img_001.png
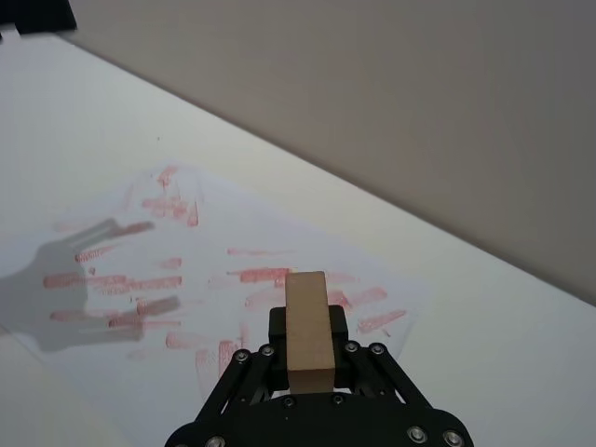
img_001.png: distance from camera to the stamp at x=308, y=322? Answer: 14.7 cm.
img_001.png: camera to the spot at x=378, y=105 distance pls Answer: 36.8 cm.
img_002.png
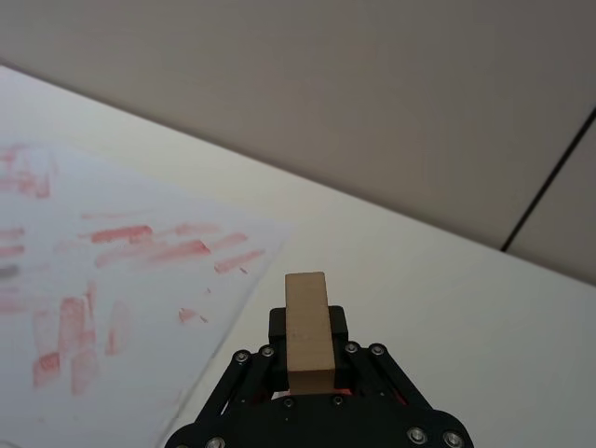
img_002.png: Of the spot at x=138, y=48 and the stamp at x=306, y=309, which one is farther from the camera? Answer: The spot at x=138, y=48.
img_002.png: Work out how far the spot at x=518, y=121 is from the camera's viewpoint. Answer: 30.5 cm.
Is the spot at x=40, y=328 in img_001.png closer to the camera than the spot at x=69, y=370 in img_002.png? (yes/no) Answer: No.
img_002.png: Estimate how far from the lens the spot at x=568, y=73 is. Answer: 27.8 cm.
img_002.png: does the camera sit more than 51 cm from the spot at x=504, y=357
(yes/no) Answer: No.
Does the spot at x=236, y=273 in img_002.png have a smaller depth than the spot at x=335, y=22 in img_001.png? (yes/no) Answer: Yes.
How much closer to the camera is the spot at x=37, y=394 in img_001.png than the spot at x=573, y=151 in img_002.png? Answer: 7.8 cm.
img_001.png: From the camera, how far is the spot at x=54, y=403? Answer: 22.0 cm.
